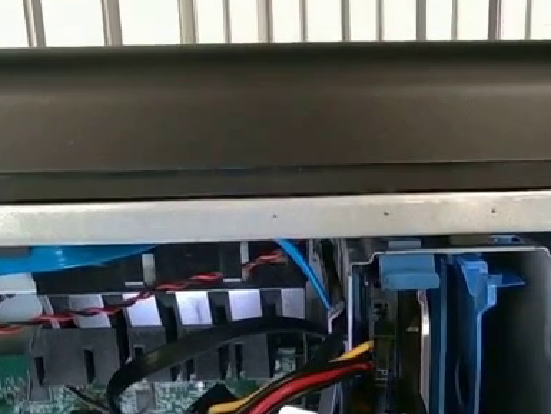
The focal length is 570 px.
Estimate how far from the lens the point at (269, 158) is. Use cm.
14.0cm
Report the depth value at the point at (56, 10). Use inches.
12.1in
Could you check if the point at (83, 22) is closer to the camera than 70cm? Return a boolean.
True
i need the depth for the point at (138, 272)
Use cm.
21.0cm
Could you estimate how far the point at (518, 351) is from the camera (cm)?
20.8cm
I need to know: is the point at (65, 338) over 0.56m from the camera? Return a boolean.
False
